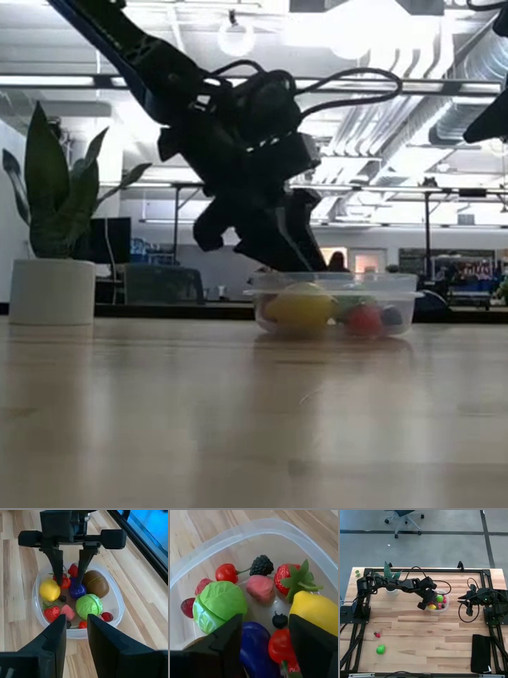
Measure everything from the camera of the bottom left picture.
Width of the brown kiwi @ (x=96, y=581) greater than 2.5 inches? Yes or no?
no

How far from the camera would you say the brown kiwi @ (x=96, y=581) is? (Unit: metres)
Somewhere near 0.312 metres.

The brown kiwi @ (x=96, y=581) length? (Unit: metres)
0.064 metres, roughly.

